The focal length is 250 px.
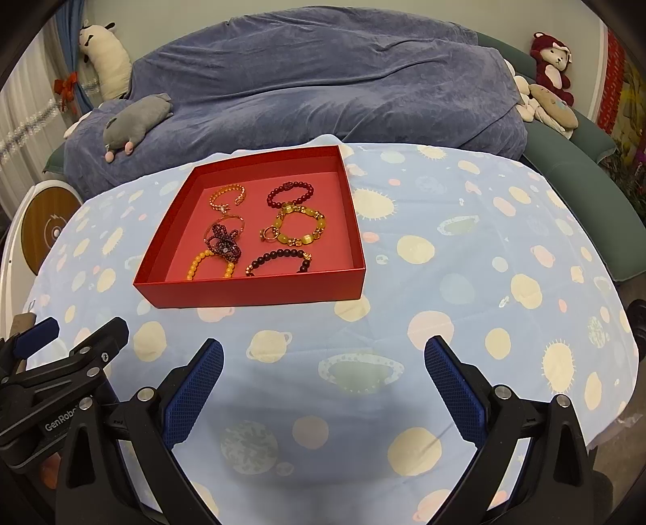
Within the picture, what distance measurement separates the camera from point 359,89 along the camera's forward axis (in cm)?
89.7

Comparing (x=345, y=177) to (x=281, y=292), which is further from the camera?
(x=345, y=177)

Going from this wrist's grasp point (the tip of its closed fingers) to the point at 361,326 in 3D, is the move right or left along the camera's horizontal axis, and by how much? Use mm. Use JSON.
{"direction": "right", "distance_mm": 33}

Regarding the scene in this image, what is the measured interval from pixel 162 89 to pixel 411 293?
5.409ft

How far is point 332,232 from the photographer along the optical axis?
0.304 m

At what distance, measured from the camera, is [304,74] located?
0.919m

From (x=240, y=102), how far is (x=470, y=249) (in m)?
1.103

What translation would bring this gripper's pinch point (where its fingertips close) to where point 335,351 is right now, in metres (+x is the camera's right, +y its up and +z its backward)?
(0.009, -0.035, -0.088)

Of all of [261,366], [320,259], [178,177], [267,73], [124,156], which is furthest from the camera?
[267,73]

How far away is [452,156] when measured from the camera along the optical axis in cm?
42.7

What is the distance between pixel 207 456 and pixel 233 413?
0.168ft

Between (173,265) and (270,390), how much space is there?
20.8 cm

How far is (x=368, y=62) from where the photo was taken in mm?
884

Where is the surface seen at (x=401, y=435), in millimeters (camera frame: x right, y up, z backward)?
(64, -135, -167)

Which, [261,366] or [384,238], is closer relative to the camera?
[261,366]

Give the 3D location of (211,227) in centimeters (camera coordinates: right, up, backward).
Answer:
(-16.0, 6.2, -32.5)

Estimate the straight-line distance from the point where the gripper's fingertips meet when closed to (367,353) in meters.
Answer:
0.100

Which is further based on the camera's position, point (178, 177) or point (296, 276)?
point (178, 177)

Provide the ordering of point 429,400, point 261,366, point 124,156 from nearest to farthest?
point 429,400 → point 261,366 → point 124,156

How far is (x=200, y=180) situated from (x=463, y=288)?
0.424m

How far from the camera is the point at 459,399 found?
6.7 cm

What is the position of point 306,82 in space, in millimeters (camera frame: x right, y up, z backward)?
(-84, 895, -937)

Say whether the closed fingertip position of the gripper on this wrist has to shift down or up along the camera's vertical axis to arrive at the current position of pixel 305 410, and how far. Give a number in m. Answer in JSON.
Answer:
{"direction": "down", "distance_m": 0.080}

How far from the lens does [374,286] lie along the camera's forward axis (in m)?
0.257

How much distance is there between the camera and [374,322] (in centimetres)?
23.2

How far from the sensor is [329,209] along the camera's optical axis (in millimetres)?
330

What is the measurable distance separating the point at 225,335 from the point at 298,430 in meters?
0.116
